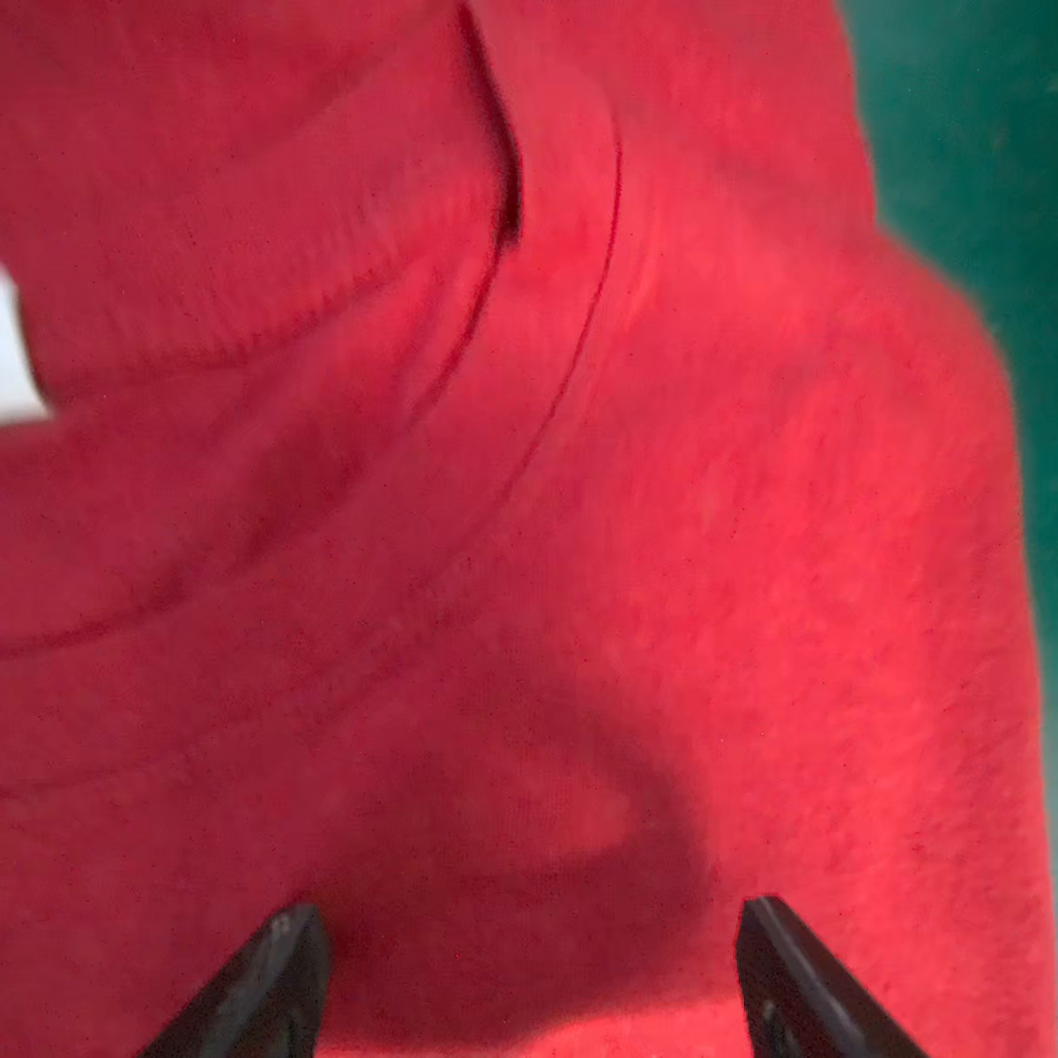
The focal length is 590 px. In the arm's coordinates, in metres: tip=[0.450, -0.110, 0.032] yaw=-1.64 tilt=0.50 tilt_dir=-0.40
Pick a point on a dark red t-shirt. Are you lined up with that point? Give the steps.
Dark red t-shirt: at (705, 548)
Going straight down, the gripper lands at: (529, 846)
Gap right in the image ≈ 0.033 m
Gap up in the image ≈ 0.049 m
Image right, in the arm's axes = (cos(yaw), sin(yaw)) = (cos(-1.64), sin(-1.64)) = (-0.069, -0.998)
Image up, in the arm's axes = (-sin(yaw), cos(yaw)) = (0.998, -0.069)
Move = gap right × image right + gap up × image up = 0.033 × (-0.069, -0.998) + 0.049 × (0.998, -0.069) = (0.047, -0.036) m
Target = tip + move = (0.450, -0.110) + (0.047, -0.036) = (0.497, -0.146) m
Length of the move = √(0.047² + (-0.036)²) = 0.059 m
Lined up (within 0.02 m)? 0.059 ≥ 0.02, so no
